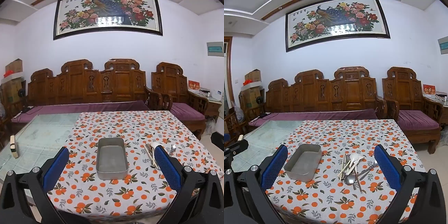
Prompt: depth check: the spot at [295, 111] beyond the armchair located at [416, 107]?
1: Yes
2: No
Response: 1

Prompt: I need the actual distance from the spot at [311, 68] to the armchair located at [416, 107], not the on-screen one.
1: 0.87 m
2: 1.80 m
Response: 2

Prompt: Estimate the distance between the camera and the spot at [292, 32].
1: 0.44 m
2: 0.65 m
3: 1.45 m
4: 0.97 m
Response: 3

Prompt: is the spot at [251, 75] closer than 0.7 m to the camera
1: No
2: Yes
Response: 1

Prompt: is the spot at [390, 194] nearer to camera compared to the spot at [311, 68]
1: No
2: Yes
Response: 2

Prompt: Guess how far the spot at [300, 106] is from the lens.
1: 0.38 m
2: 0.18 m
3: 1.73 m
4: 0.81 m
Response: 3

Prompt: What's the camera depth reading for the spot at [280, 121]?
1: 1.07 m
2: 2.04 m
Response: 1

